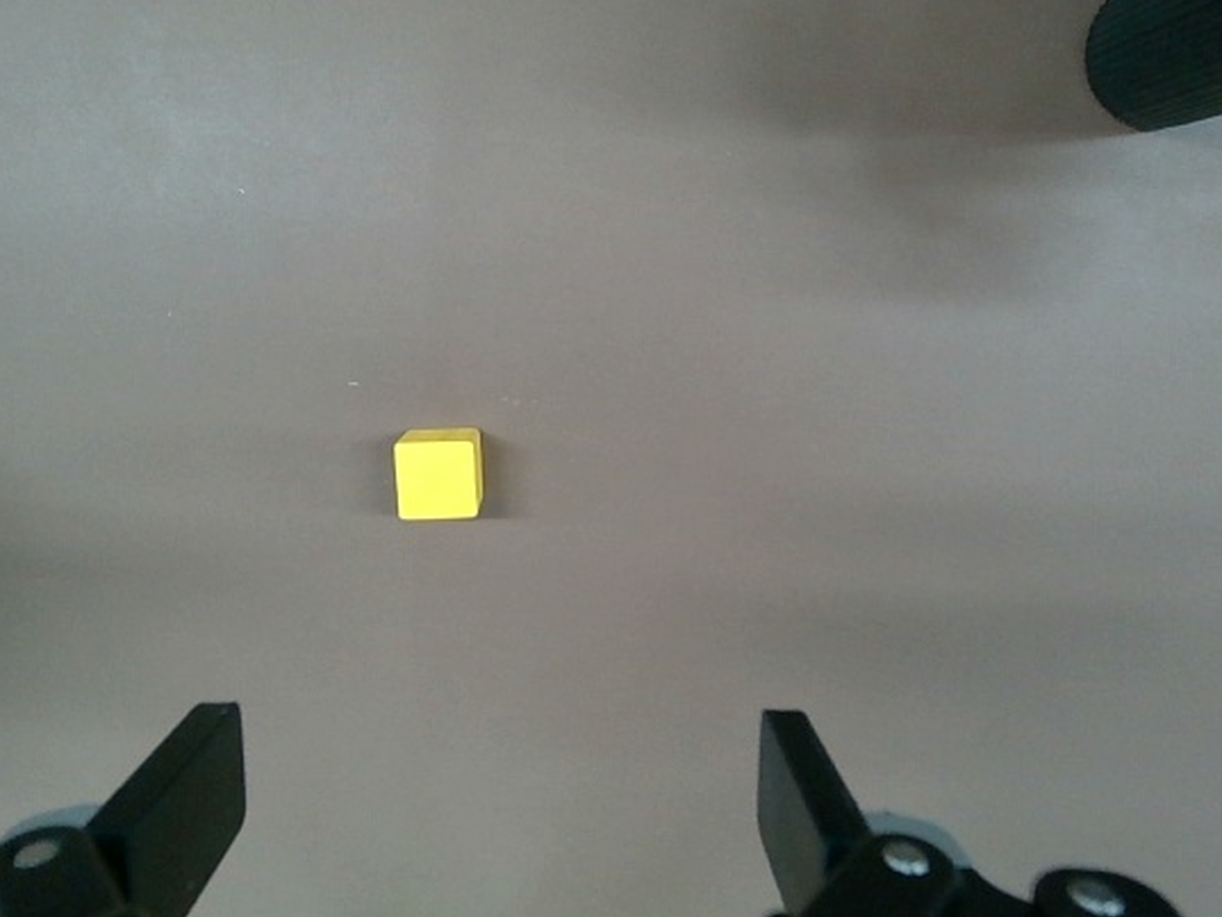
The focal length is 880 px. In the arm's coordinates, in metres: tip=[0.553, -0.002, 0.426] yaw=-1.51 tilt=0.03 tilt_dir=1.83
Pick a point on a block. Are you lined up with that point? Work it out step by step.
Block: at (438, 463)
Where the gripper would land: (567, 421)
Offset right in the image: about -0.078 m
Offset up in the image: about -0.017 m
Image right, in the arm's axes = (cos(yaw), sin(yaw)) = (cos(-1.51), sin(-1.51)) = (0.061, -0.998)
Image up, in the arm's axes = (-sin(yaw), cos(yaw)) = (0.998, 0.061)
Move = offset right * image right + offset up * image up = -0.078 * (0.061, -0.998) + (-0.017) * (0.998, 0.061) = (-0.022, 0.077) m
Target = tip + move = (0.553, -0.002) + (-0.022, 0.077) = (0.531, 0.075) m
Distance to move = sqrt((-0.022)^2 + 0.077^2) = 0.080 m
Lined up (within 0.02 m)? 0.080 >= 0.02, so no
